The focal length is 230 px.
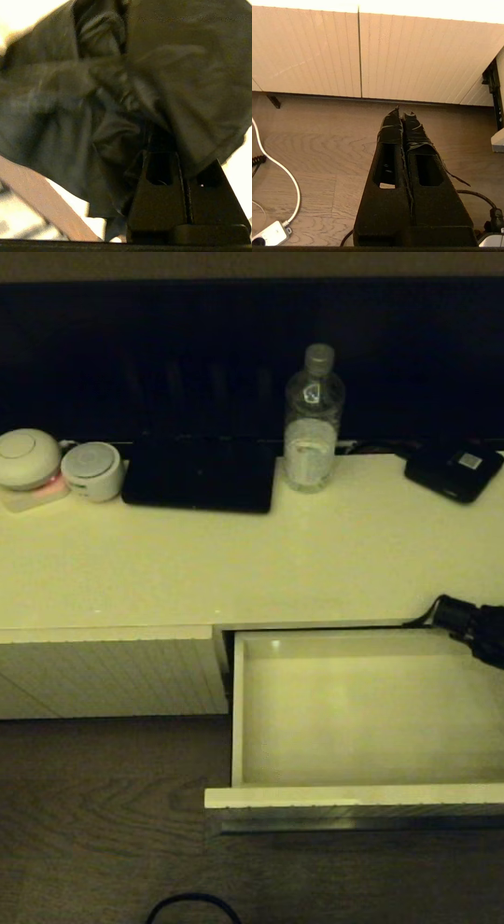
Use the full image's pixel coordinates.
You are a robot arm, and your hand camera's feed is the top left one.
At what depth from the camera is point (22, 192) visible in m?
0.691

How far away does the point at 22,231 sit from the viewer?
2.442 feet

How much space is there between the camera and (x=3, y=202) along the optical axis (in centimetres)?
68.2

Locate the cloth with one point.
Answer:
(105, 87)

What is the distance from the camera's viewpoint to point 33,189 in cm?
69.8
